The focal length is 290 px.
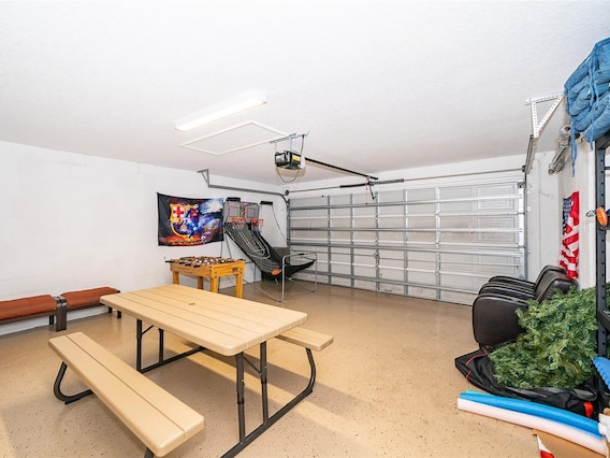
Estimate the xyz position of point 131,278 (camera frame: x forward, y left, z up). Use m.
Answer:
(4.68, 2.90, -0.83)

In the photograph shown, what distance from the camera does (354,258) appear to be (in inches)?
251

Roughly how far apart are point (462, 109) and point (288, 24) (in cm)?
198

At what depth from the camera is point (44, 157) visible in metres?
3.79

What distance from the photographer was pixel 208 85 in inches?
85.8

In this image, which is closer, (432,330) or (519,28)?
(519,28)

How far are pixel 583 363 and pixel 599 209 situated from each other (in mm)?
1041

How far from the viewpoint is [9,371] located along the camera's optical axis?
102 inches

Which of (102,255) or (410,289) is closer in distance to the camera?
(102,255)

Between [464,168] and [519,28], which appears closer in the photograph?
[519,28]

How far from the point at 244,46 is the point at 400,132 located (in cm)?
227

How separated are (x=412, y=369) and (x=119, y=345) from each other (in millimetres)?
3148

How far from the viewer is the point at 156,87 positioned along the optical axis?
2.19 metres

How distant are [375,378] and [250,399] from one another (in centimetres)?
110

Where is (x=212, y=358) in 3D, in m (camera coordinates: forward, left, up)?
(2.89, 0.95, -1.32)

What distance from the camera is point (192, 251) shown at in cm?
559

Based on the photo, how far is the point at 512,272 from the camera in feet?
15.6

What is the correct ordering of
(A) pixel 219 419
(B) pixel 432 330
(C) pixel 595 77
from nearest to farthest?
(C) pixel 595 77, (A) pixel 219 419, (B) pixel 432 330

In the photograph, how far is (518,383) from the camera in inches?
87.9

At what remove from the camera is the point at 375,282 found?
611 cm

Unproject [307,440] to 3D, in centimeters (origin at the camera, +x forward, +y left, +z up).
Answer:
(181, -1, -133)

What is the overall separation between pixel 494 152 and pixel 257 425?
187 inches

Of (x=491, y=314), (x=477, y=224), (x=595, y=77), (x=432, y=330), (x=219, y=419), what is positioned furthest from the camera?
(x=477, y=224)
